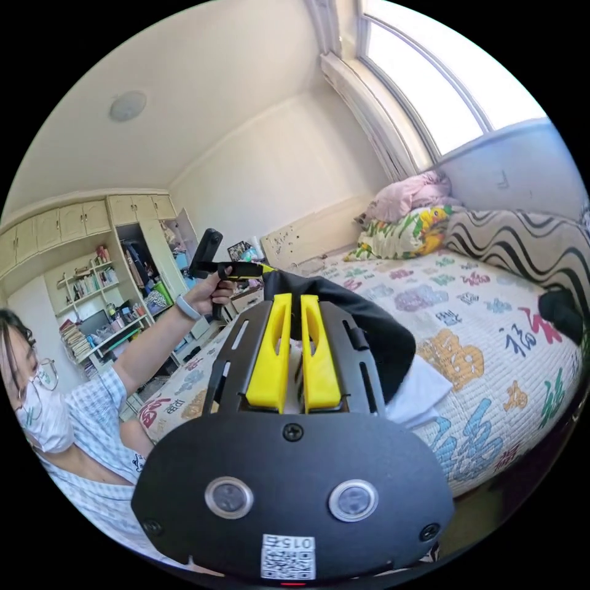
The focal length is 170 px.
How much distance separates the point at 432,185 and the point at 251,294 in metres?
2.275

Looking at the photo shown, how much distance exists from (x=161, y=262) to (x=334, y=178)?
290.8 cm

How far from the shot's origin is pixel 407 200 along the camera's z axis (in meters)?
1.056

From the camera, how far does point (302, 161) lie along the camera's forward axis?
2.025m

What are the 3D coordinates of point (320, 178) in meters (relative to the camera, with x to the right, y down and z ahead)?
(0.350, -1.695, 2.074)

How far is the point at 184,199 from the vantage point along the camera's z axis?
2.548 metres

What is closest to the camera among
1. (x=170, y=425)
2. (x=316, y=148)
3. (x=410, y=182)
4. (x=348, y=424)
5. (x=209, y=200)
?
(x=348, y=424)

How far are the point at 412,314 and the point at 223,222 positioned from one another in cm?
293.6

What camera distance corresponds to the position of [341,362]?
0.232 ft

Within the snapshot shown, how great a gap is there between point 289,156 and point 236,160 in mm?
880

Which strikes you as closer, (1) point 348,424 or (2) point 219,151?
(1) point 348,424

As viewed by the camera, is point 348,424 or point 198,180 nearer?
point 348,424

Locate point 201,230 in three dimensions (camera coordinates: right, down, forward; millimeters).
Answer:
(-1663, -1224, 2684)

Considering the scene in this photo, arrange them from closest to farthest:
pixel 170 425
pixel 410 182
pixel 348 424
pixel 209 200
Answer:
pixel 348 424 → pixel 170 425 → pixel 410 182 → pixel 209 200

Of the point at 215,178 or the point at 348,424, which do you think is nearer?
the point at 348,424

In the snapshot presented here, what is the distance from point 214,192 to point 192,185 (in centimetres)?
57.2

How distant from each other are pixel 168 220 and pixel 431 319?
3.803 metres

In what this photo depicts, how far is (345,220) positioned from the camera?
2205 millimetres

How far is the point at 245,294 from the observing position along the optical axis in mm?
2302

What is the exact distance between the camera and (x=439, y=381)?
0.859 feet

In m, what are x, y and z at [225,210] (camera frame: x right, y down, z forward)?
(-1.143, -1.463, 2.501)

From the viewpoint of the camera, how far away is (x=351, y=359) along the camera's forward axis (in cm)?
7.2

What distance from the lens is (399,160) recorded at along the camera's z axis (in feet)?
4.152
